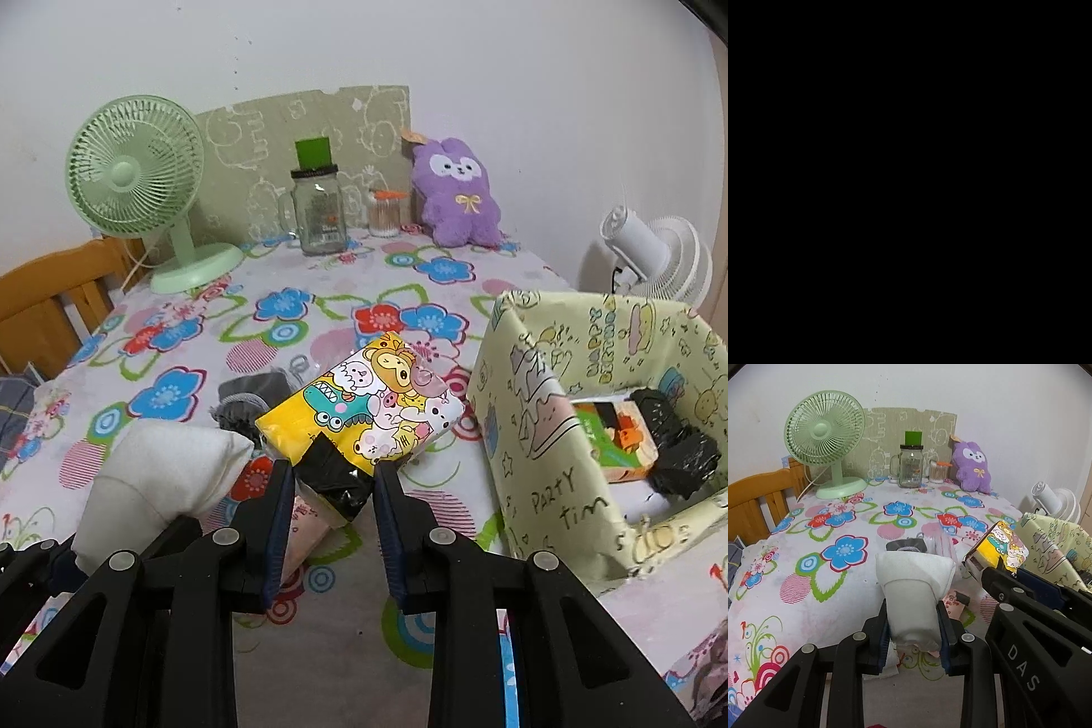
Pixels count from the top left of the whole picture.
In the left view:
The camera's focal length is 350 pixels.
Input: Give me the range from the camera to the pink packet at (305, 532).
Output: about 17.2 cm
Input: Give me the range from the camera to the paper-wrapped box at (548, 426).
Output: about 12.2 cm
Input: Give me the range from the camera to pixel (342, 613).
Output: about 14.3 cm
Input: Give me the range from the camera to the orange-green pack at (610, 443).
Output: about 17.8 cm
Input: Give me the range from the camera to pixel (333, 161).
Output: about 55.1 cm
